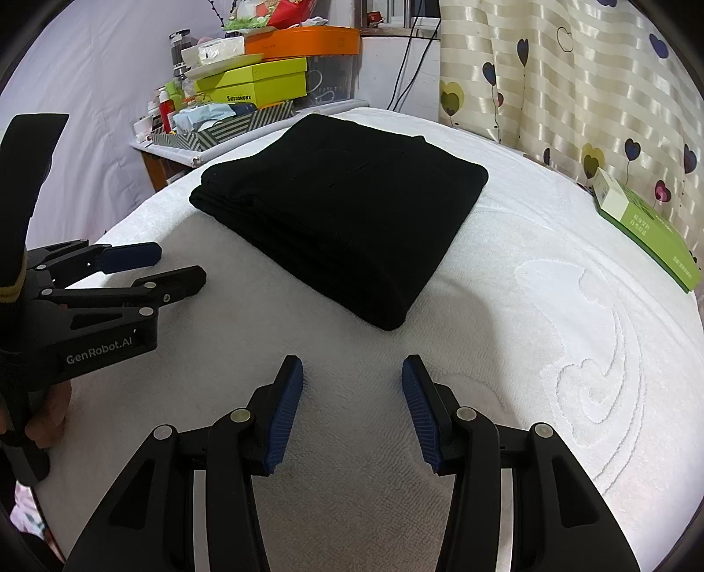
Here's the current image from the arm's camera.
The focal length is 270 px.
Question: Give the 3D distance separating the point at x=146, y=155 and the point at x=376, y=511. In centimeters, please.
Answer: About 114.4 cm apart.

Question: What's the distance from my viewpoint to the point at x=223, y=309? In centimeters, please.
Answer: Maybe 14.3 cm.

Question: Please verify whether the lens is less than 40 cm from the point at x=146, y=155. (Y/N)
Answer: N

